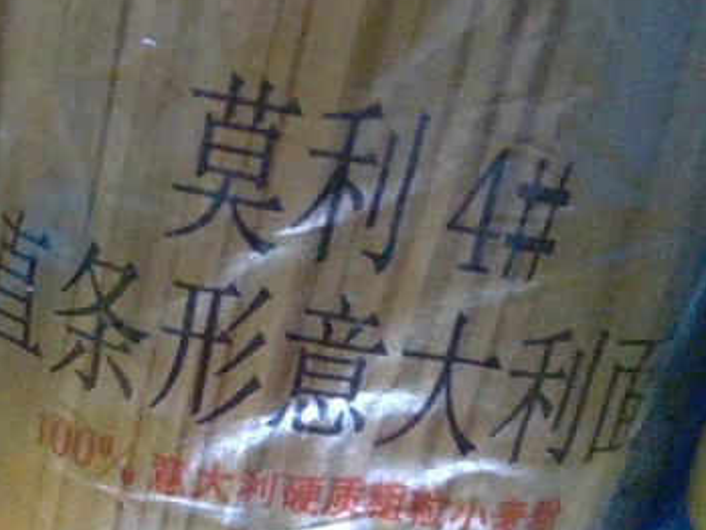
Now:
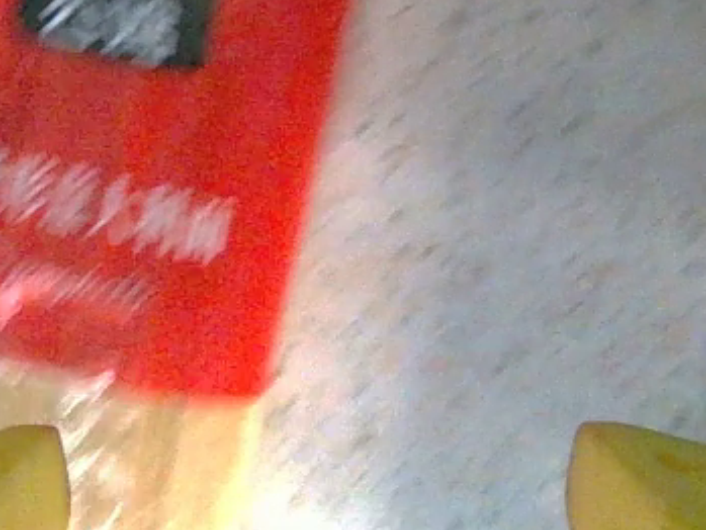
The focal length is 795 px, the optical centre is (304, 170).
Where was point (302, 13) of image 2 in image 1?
out of view
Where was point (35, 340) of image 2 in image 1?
out of view
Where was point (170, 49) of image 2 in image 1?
out of view
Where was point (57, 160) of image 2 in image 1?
out of view
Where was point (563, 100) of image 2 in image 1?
out of view
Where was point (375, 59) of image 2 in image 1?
out of view
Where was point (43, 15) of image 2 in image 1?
out of view
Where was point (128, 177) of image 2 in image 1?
out of view
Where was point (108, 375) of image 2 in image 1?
out of view
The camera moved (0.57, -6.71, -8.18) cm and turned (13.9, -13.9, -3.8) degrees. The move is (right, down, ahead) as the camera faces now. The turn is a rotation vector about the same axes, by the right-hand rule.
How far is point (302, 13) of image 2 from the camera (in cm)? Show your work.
In image 1: out of view, so can't triangulate
Depth: about 15.6 cm
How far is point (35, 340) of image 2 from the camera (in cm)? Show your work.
In image 1: out of view, so can't triangulate
Depth: about 15.8 cm
